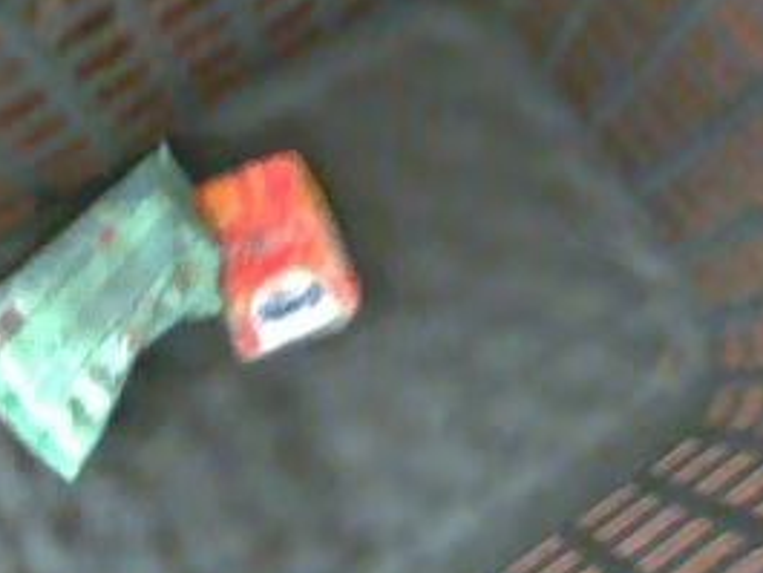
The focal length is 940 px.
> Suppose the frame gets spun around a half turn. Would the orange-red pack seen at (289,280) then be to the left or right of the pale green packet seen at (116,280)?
left
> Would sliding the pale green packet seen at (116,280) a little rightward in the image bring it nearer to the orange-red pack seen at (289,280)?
yes
